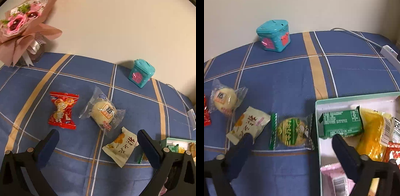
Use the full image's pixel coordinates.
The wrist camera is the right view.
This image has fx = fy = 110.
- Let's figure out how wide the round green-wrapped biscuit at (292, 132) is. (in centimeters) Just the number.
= 5.1
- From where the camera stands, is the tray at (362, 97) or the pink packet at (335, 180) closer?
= pink packet
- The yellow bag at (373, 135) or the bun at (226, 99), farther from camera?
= bun
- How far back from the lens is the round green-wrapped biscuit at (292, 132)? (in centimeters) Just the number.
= 18.2
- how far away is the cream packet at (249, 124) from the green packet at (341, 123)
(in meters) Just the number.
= 0.164
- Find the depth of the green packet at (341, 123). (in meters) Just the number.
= 0.167
